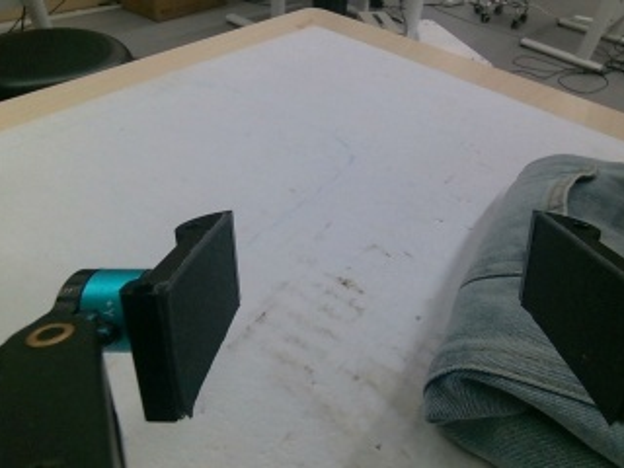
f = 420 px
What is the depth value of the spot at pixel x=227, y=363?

I'd estimate 194 mm.

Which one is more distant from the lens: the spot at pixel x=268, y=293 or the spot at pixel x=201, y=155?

The spot at pixel x=201, y=155 is further.

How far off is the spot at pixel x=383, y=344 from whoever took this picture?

Maybe 206 mm.

